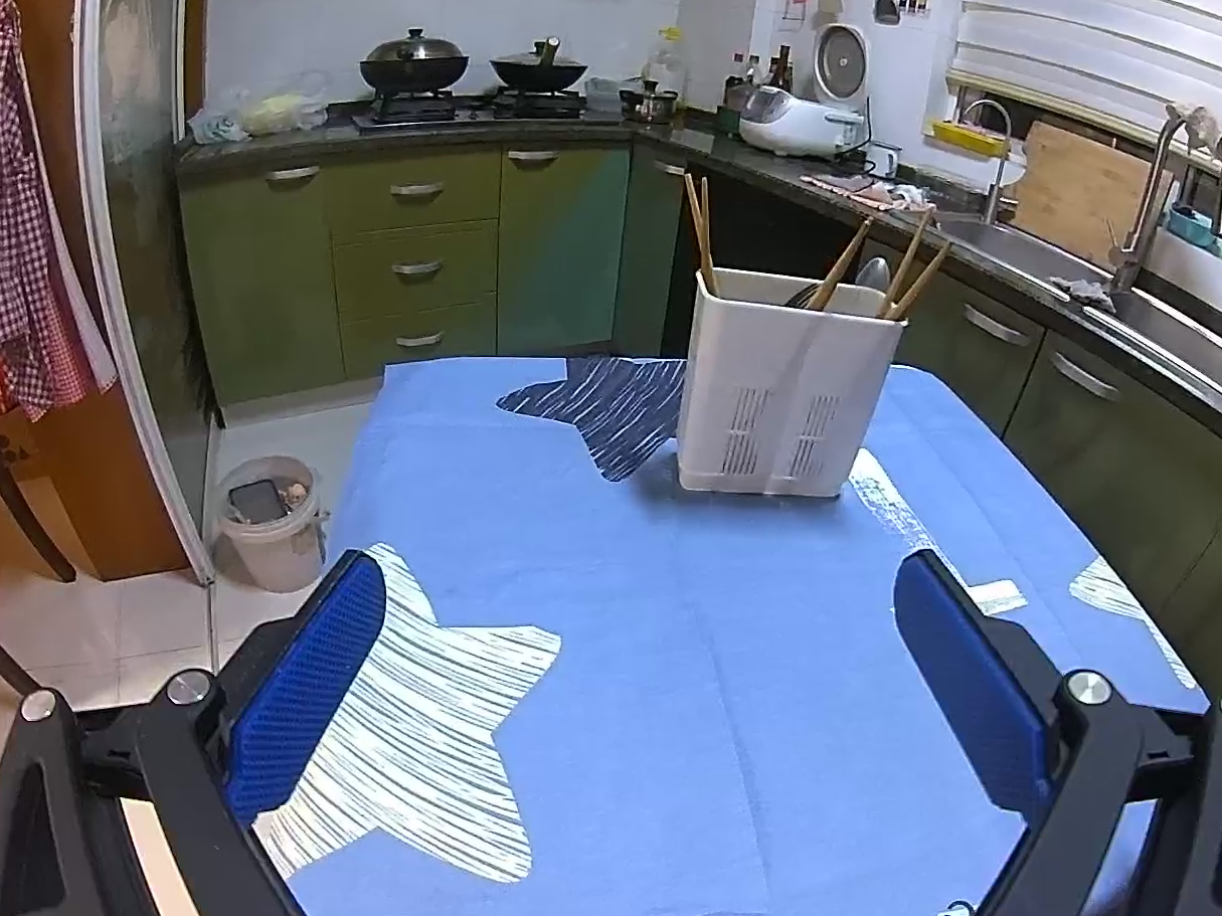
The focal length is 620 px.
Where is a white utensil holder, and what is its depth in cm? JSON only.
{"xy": [780, 396], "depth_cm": 42.3}
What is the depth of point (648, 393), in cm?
58.9
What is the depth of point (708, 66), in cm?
205.5
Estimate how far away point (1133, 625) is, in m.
0.354
